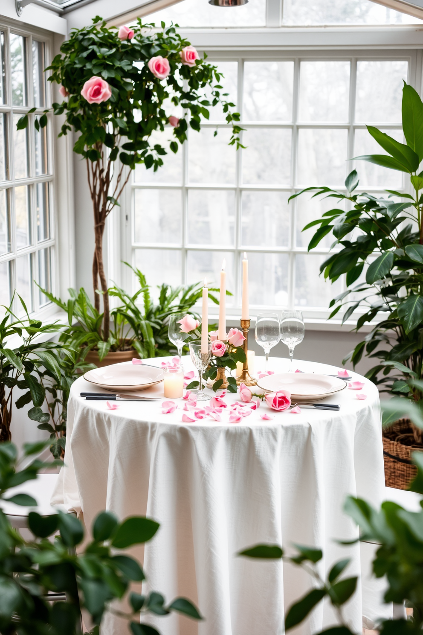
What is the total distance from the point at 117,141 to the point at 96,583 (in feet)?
11.1

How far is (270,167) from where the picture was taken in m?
3.57

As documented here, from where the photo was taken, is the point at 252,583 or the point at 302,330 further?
the point at 302,330

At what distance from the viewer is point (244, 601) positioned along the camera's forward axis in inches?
66.1

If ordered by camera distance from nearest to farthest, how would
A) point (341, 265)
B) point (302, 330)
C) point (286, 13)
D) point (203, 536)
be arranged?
point (203, 536) → point (302, 330) → point (341, 265) → point (286, 13)

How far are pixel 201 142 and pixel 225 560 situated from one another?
2.62m

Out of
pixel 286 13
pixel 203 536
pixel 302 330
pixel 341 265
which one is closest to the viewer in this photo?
pixel 203 536

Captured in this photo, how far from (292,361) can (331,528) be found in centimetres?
65

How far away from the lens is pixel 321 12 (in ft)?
10.9

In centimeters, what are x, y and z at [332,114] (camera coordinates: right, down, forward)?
(69, -116, 346)

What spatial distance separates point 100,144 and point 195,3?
41.6 inches

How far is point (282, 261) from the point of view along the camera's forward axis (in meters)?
3.66

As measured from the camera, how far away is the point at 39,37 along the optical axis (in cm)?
314

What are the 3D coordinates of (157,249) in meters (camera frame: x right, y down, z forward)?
(-0.33, -0.42, 3.72)

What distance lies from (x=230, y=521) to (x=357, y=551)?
38cm

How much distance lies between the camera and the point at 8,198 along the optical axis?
291cm

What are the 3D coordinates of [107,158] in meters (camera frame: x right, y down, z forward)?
(-0.61, -0.92, 3.53)

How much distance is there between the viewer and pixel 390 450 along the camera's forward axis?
8.82ft

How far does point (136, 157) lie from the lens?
2994 mm

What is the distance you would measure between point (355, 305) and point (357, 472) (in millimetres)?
1117

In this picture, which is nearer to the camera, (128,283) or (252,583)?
(252,583)

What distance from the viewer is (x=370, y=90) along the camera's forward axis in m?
3.41
